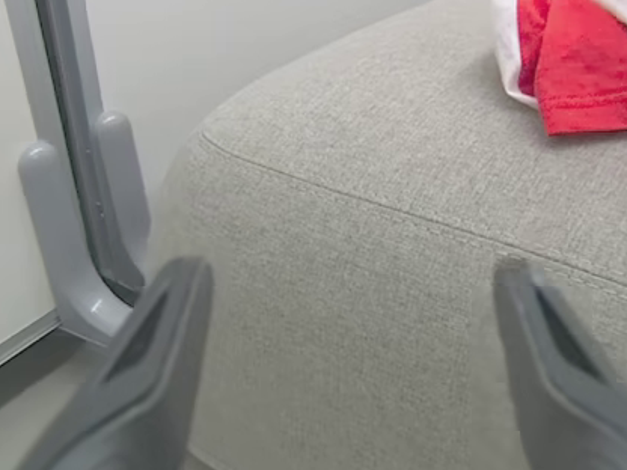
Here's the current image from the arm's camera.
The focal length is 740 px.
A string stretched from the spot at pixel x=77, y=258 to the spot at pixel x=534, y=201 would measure 51.0 cm.
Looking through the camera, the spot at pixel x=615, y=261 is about 29.1 cm away.
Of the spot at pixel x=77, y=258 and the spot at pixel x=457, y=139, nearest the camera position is the spot at pixel x=457, y=139.
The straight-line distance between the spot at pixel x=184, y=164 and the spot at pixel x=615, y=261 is 25.3 cm.
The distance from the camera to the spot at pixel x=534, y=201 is 32.0 cm.
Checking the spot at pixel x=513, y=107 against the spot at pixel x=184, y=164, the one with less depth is the spot at pixel x=513, y=107.
